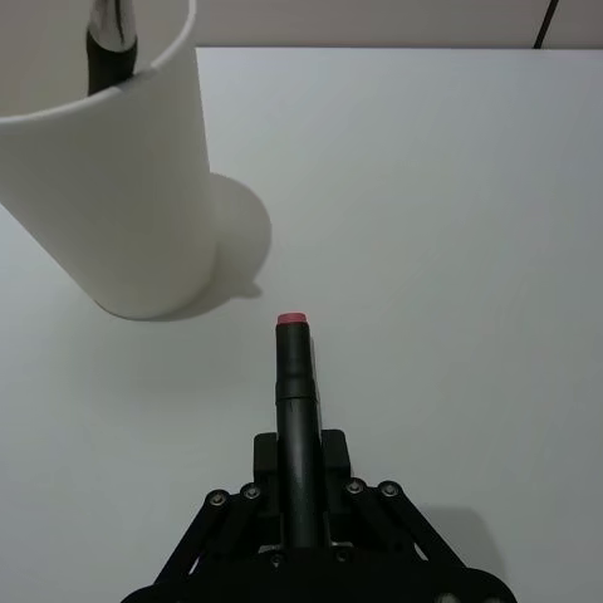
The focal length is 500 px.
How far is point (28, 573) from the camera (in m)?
0.180
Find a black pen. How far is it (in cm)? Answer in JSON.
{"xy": [112, 30], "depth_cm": 11.2}
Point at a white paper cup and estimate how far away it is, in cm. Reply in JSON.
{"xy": [102, 175], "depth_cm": 14.1}
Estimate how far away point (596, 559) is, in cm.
17.3
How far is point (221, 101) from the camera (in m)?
0.301
